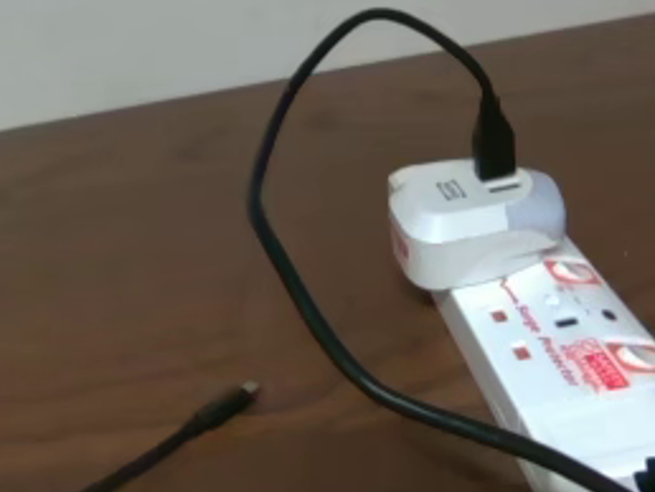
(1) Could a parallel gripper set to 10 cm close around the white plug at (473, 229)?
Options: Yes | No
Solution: Yes
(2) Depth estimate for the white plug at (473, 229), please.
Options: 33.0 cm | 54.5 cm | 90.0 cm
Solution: 33.0 cm
